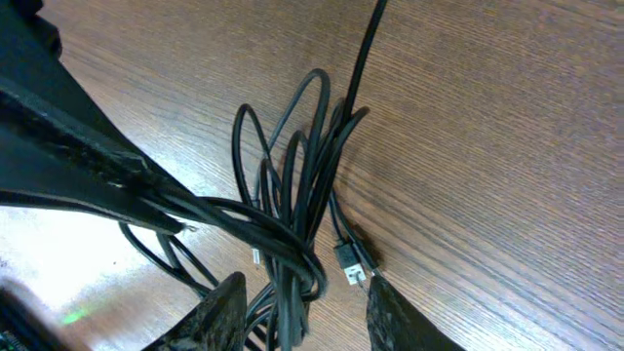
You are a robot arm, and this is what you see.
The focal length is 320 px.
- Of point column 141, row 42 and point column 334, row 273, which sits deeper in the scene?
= point column 141, row 42
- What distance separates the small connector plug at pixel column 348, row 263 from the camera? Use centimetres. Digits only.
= 22.8
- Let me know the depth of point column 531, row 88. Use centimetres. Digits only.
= 18.0
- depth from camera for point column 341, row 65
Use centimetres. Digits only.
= 21.9
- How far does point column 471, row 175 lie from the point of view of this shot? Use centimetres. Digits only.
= 19.6
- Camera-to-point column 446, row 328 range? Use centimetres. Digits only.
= 20.9
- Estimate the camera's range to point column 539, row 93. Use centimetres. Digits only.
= 17.9
